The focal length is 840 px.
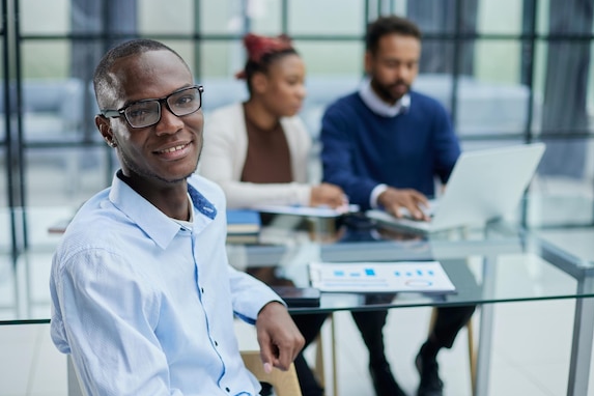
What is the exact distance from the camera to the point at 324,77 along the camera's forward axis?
4327 mm

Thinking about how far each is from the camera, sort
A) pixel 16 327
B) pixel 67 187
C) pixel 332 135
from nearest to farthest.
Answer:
1. pixel 332 135
2. pixel 16 327
3. pixel 67 187

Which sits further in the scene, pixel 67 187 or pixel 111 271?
pixel 67 187

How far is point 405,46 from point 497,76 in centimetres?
180

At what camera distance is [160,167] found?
1480 mm

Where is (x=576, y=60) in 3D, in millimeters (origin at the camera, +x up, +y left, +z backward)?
(766, -1562, -4676)

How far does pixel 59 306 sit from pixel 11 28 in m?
2.80

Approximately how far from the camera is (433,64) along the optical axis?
4398mm

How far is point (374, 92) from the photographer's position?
2944 mm

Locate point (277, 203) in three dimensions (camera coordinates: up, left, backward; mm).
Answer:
(-18, 61, -2624)

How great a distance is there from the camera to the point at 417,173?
2981mm

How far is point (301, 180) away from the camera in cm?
298

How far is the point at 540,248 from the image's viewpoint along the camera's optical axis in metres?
2.28

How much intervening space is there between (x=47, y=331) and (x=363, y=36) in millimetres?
2105

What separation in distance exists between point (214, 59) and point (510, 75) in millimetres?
1618

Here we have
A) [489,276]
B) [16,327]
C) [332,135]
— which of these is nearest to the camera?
[489,276]

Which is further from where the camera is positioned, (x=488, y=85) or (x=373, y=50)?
(x=488, y=85)

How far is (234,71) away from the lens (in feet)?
13.9

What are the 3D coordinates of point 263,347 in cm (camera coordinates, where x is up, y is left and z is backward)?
(-29, 6, -163)

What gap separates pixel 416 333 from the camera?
3437 mm

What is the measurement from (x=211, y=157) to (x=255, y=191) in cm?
22

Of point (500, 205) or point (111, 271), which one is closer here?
point (111, 271)

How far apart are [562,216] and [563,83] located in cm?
224
